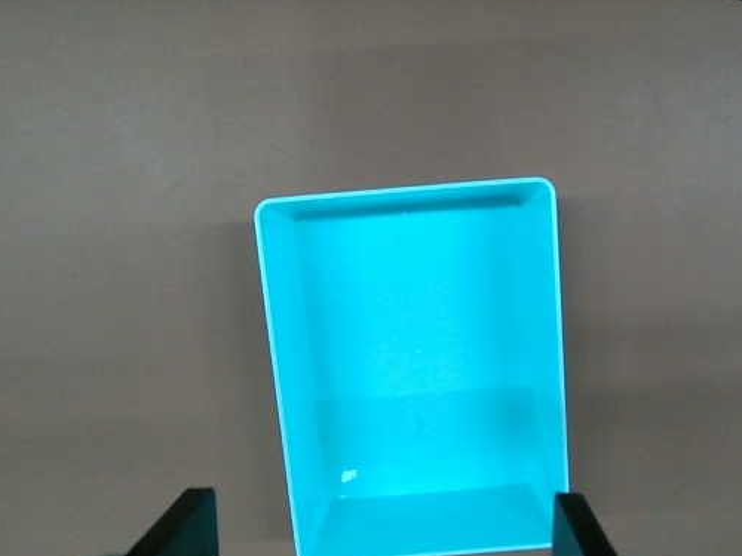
the move, not forward, that aims the claw at the turquoise bin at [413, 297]?
Answer:
Right by 0.0 centimetres; up by 1.2 centimetres
Approach-axis distance from fingertips to the turquoise bin, please.
Answer:
~40.6 centimetres
